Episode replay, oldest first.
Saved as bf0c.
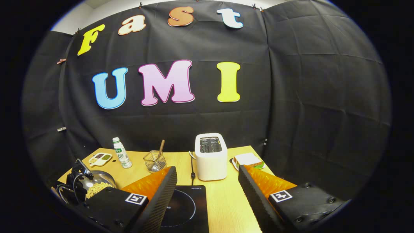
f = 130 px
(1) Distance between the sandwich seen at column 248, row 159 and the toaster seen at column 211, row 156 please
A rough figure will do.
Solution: 199 mm or so.
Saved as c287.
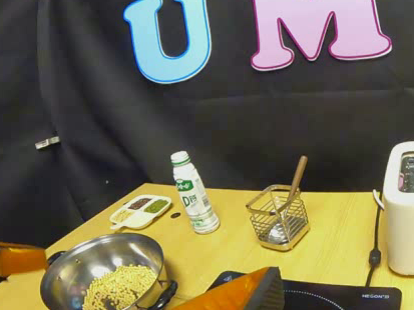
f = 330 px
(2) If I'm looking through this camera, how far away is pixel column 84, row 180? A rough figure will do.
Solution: Around 1218 mm.
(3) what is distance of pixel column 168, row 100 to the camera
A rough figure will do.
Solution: 987 mm or so.
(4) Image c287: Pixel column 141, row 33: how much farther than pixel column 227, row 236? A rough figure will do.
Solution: Around 265 mm, I think.
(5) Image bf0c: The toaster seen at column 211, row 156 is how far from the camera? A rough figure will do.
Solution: Estimated at 410 mm.
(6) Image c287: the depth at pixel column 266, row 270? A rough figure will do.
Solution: 146 mm.
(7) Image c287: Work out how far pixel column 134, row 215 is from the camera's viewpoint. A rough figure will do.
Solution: About 863 mm.
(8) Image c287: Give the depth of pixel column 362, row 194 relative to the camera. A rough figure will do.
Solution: 661 mm.
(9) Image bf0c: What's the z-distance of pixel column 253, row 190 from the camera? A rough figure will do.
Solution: Depth: 86 mm.
